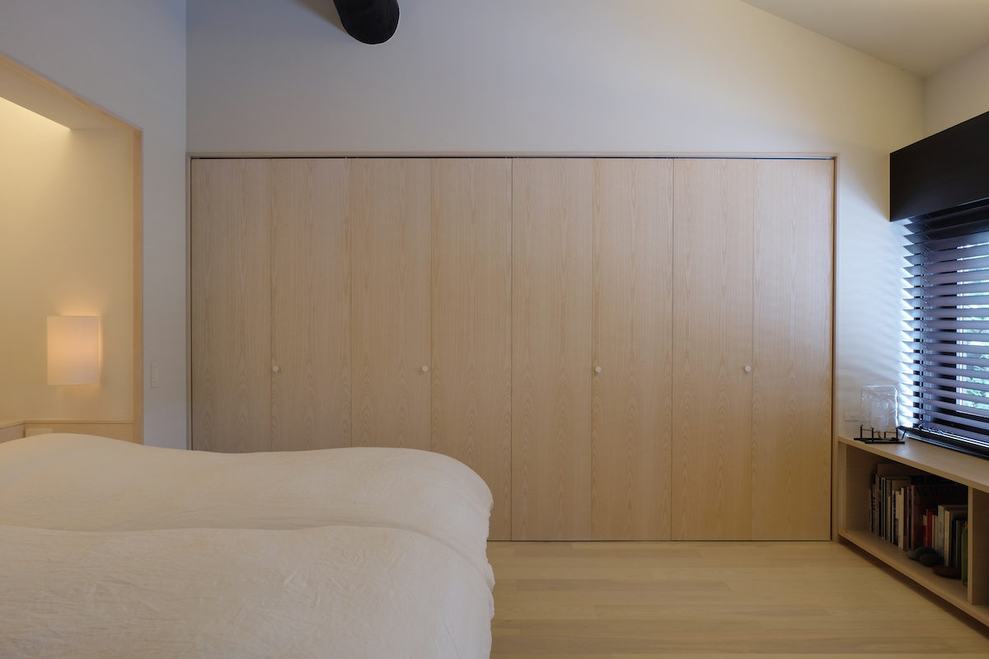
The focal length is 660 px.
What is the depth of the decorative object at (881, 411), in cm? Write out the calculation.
Endpoints: (878, 385), (878, 443)
True size ≈ 29.3 cm
Apparent size = 443 - 385 = 58 px
Distance = focal length × true size / apparent size = 660 × 29.3 / 58 = 333.4 cm
